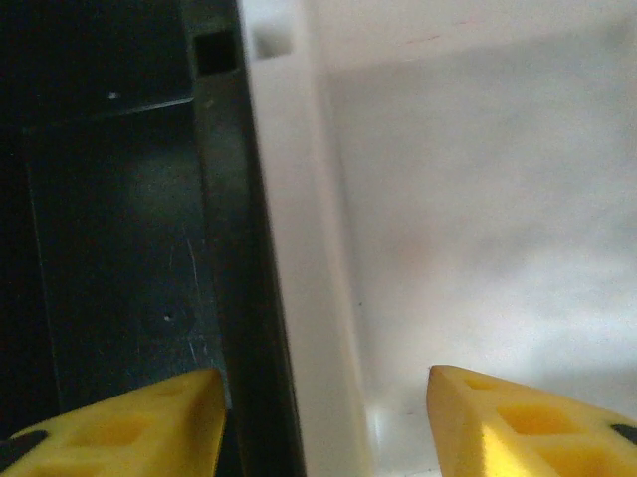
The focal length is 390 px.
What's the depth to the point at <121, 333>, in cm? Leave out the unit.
15.0
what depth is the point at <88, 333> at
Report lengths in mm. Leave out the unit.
151
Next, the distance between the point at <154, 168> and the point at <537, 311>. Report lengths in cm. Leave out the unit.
14.9
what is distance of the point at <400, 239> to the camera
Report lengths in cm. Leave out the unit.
13.8
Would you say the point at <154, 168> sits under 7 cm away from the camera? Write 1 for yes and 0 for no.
0
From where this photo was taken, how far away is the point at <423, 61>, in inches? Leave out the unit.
5.4
